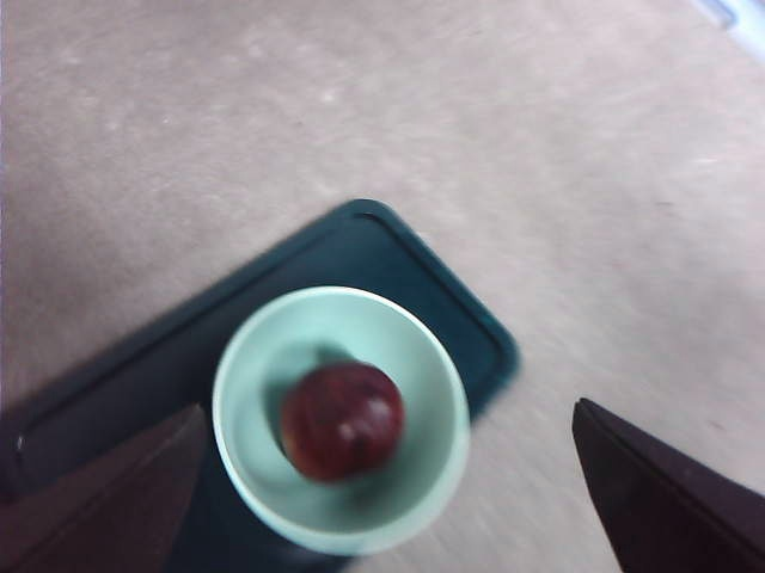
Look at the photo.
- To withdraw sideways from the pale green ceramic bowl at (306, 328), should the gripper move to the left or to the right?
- Right
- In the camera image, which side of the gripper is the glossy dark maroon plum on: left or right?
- Left
